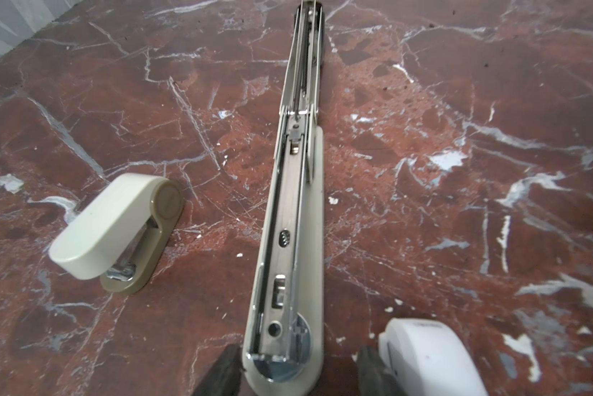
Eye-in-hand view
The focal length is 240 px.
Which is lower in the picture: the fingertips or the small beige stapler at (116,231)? the fingertips
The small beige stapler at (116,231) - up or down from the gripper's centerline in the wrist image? up
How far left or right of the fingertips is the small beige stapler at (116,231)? 8.7 cm to the left
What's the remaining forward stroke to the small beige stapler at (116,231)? around 4.4 cm
